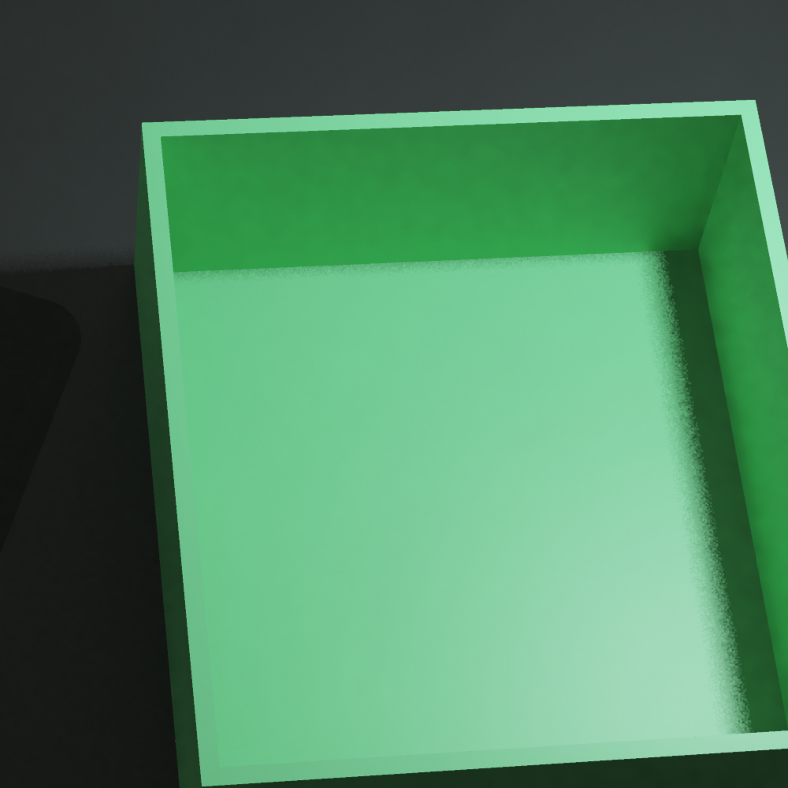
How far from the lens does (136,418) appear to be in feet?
3.841

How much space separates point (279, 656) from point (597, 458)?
0.455 feet

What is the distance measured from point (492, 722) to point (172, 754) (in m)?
0.108

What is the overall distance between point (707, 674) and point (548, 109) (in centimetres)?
20.1

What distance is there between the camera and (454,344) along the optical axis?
3.921ft

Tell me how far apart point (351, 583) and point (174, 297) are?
12.3cm

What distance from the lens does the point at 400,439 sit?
1.173 meters

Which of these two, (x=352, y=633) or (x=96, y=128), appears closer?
(x=352, y=633)

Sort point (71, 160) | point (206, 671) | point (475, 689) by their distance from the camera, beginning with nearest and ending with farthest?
point (206, 671) < point (475, 689) < point (71, 160)

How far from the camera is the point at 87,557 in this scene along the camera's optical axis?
1141 millimetres

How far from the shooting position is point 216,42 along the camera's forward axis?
1257 millimetres

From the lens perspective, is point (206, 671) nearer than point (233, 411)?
Yes

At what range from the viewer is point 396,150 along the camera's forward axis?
114.8cm

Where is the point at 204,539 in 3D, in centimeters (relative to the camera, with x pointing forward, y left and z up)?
(114.6, 6.5, -5.0)

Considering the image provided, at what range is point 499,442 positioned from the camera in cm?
117.6

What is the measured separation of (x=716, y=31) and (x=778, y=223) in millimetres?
172

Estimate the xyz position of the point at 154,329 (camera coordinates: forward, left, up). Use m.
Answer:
(1.112, 0.080, 0.021)

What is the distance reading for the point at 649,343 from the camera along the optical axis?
1.204 m

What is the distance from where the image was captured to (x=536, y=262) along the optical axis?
1.216 m

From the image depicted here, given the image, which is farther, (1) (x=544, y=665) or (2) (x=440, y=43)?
(2) (x=440, y=43)

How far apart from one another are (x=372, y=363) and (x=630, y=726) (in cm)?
16.4

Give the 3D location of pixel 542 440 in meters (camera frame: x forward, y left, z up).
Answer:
(1.178, -0.053, -0.017)

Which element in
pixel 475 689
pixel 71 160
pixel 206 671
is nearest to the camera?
pixel 206 671
